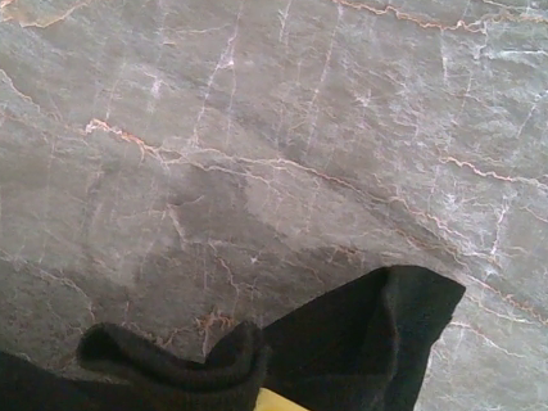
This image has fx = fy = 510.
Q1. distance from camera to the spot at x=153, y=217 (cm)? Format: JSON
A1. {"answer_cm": 17.6}

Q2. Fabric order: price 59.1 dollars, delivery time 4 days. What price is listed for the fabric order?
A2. 59.1 dollars

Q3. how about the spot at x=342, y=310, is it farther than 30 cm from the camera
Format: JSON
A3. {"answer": false}

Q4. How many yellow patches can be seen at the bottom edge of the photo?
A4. There is one yellow patch.

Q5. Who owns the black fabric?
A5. The photo can't tell us who owns the black fabric.

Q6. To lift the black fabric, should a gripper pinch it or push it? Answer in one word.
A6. Pinch

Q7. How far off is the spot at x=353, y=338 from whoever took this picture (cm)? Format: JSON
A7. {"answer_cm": 18.0}

